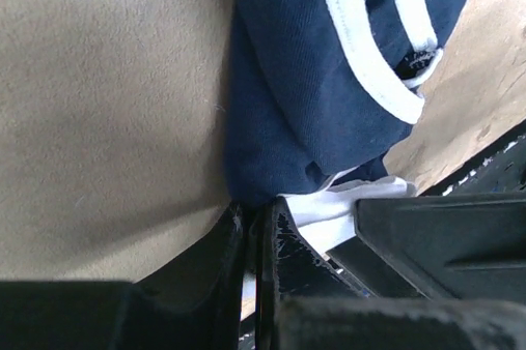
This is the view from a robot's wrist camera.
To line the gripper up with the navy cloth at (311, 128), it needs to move 15 millimeters right.
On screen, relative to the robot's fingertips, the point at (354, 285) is lower.
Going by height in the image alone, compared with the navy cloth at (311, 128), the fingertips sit lower.
